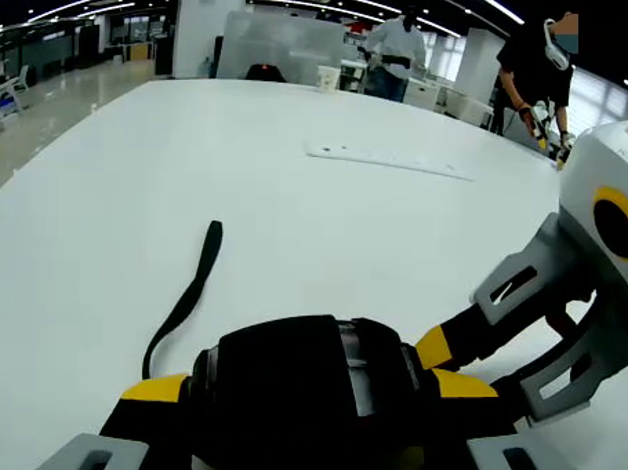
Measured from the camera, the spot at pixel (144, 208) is 10.4 inches away.
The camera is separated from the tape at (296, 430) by 2.4 inches.
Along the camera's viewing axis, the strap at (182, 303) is 7.2 inches out.
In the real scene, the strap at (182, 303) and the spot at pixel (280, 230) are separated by 4.6 inches, point to point.
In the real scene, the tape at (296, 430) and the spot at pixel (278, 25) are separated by 47.0 inches, point to point.
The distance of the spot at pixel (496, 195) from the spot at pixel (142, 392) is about 22.3 inches.
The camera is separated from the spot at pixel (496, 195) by 18.1 inches.
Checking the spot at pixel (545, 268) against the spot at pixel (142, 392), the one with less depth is the spot at pixel (142, 392).
